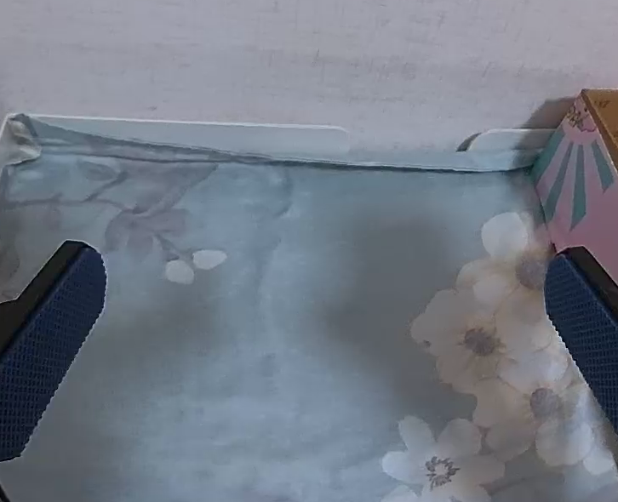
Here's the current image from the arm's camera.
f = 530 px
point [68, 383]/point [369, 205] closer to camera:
point [68, 383]
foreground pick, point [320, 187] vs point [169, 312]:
point [169, 312]
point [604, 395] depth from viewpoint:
85 mm
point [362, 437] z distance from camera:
332 mm
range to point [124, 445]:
306 mm
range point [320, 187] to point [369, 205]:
43 mm
